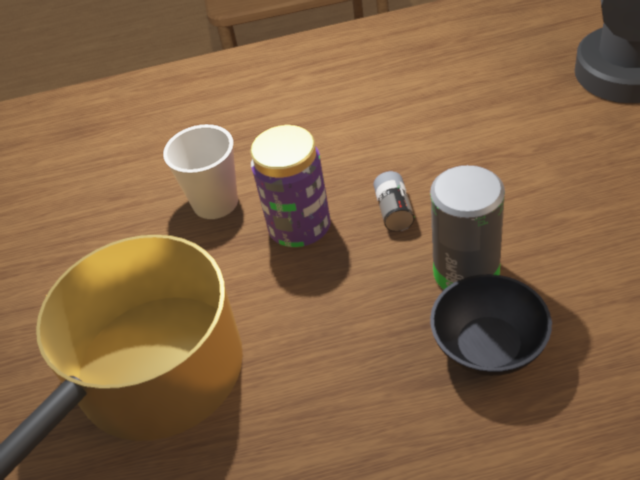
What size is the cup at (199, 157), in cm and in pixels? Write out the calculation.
Actual size ≈ 10.3 cm
Opposite edges: (196, 126), (205, 217)
Size in the image = √((205 − 196)² + (217 − 126)²) = 91 px
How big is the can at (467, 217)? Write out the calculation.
Actual size ≈ 10.3 cm
Opposite edges: (466, 166), (470, 275)
Size in the image = √((470 − 466)² + (275 − 166)²) = 109 px
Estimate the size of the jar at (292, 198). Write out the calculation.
Actual size ≈ 12.8 cm
Opposite edges: (278, 127), (302, 245)
Size in the image = √((302 − 278)² + (245 − 127)²) = 120 px
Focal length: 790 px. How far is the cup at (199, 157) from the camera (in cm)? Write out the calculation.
Distance from the camera = focal length × actual size / size in the image = 790 × 10.3 / 91 = 89.4 cm
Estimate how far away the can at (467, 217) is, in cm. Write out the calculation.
Distance from the camera = focal length × actual size / size in the image = 790 × 10.3 / 109 = 74.7 cm
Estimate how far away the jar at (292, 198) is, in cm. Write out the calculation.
Distance from the camera = focal length × actual size / size in the image = 790 × 12.8 / 120 = 84.3 cm
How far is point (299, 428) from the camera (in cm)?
70.5
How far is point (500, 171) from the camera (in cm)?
89.1
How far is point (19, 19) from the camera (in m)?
2.834
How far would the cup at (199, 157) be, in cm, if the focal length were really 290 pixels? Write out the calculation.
Distance from the camera = focal length × actual size / size in the image = 290 × 10.3 / 91 = 32.8 cm
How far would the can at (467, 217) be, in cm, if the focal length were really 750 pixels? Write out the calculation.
Distance from the camera = focal length × actual size / size in the image = 750 × 10.3 / 109 = 70.9 cm
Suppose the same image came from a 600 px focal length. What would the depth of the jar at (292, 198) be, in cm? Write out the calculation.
Distance from the camera = focal length × actual size / size in the image = 600 × 12.8 / 120 = 64.0 cm
